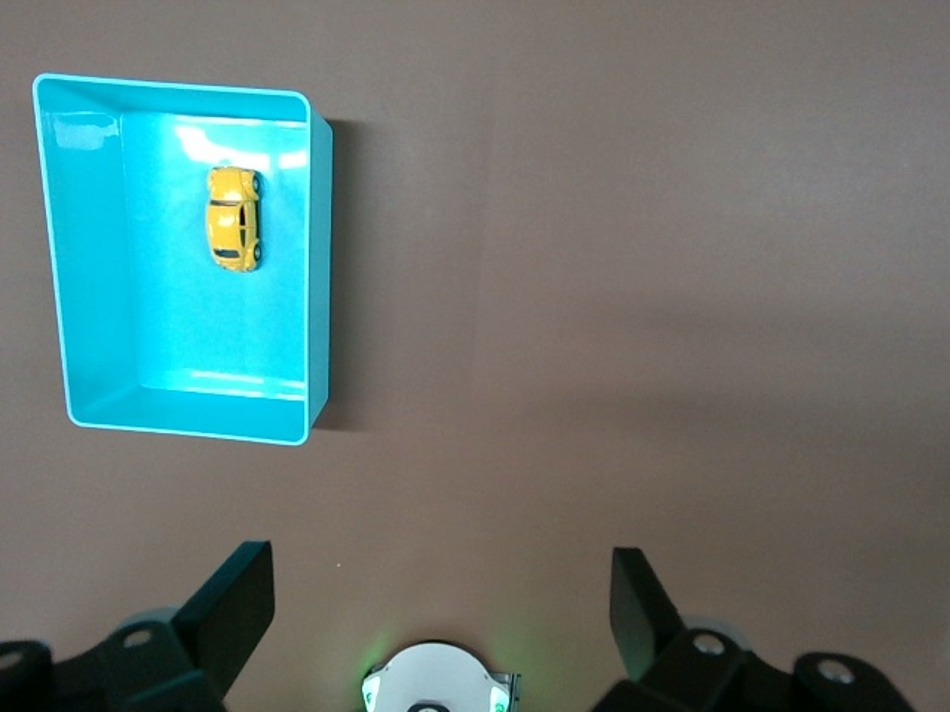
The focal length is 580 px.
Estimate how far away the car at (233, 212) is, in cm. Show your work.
Actual size ≈ 10.4 cm
Endpoints: (233, 166), (233, 270)
Size in pixels = 270 − 166 = 104 px
Distance = focal length × actual size ÷ size in pixels = 580 × 10.4 ÷ 104 = 58.0 cm
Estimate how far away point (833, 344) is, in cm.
61.9
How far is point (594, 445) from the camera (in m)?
0.656
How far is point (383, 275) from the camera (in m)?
0.618
